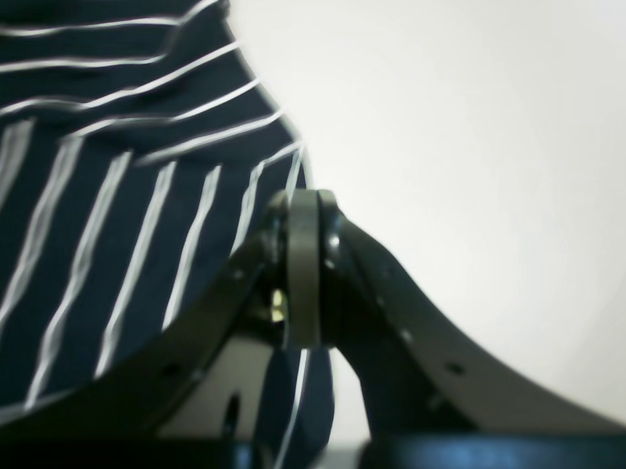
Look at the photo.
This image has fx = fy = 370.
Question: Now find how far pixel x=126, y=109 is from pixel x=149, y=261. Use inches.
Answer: 3 inches

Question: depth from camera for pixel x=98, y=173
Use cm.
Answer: 20 centimetres

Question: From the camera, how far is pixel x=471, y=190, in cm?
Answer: 25 centimetres

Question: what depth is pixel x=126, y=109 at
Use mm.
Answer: 206 millimetres

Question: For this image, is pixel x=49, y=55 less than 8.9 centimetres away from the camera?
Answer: no

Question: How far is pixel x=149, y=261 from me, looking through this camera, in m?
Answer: 0.20 metres

